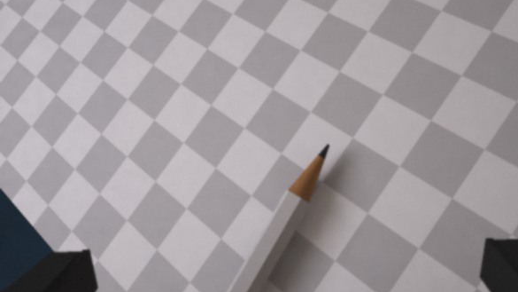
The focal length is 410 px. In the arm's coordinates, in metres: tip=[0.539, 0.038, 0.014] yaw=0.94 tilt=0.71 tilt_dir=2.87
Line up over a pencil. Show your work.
Pencil: at (261, 260)
Going straight down, the gripper lands at: (330, 265)
Gap right in the picture: about -0.019 m
Gap up in the picture: about 0.002 m
Picture right, in the arm's axes = (cos(yaw), sin(yaw)) = (cos(0.94), sin(0.94)) = (0.590, 0.808)
Picture up, in the arm's axes = (-sin(yaw), cos(yaw)) = (-0.808, 0.590)
Move = gap right * picture right + gap up * picture up = -0.019 * (0.590, 0.808) + 0.002 * (-0.808, 0.590) = (-0.013, -0.014) m
Goal = tip + move = (0.539, 0.038) + (-0.013, -0.014) = (0.526, 0.024) m
Distance to move = sqrt((-0.013)^2 + (-0.014)^2) = 0.019 m
Lined up to begin with (within 0.02 m)? 0.019 < 0.02, so yes
